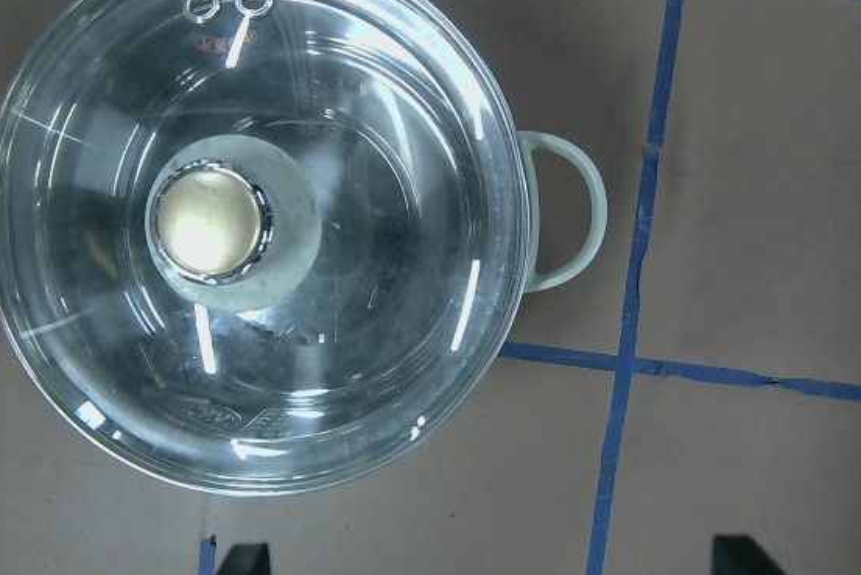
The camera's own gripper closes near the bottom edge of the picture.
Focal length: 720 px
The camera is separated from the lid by 26 centimetres.
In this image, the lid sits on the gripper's left.
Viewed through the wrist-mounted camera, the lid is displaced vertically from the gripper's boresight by 8 centimetres up.
